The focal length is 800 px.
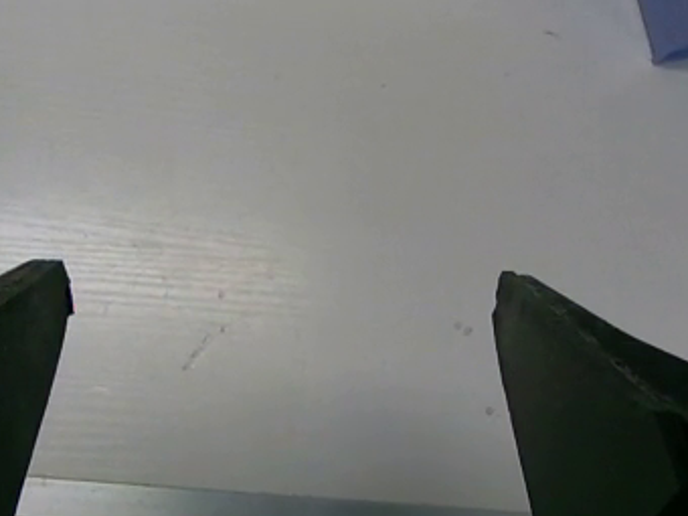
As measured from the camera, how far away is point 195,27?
391mm

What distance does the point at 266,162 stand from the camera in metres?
0.387

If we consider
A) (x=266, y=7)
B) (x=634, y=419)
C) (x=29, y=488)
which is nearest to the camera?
(x=634, y=419)

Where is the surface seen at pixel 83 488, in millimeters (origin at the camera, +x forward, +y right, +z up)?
(365, -119, -105)

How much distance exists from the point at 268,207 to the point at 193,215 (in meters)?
0.036

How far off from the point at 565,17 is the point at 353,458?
24.7cm

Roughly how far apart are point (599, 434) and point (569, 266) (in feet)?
1.010

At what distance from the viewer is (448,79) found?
1.314 ft

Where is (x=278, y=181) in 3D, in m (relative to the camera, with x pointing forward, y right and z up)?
(0.386, -0.032, 0.038)

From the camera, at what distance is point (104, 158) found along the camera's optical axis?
0.379m

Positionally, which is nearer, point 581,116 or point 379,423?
point 379,423

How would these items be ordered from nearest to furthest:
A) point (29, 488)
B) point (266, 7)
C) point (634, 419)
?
point (634, 419)
point (29, 488)
point (266, 7)

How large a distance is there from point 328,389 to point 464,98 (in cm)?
15.9

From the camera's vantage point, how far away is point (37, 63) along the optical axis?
38.1cm

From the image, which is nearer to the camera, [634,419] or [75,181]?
[634,419]

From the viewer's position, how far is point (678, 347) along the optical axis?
39.7 centimetres

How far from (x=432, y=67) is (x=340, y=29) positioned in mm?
50

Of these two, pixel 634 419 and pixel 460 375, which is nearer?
pixel 634 419

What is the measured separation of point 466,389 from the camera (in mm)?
384

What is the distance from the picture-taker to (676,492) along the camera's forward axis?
7.9cm

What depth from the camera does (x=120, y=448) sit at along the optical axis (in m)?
0.366

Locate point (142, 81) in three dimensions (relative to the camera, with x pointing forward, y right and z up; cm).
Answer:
(38.5, -10.0, 8.7)
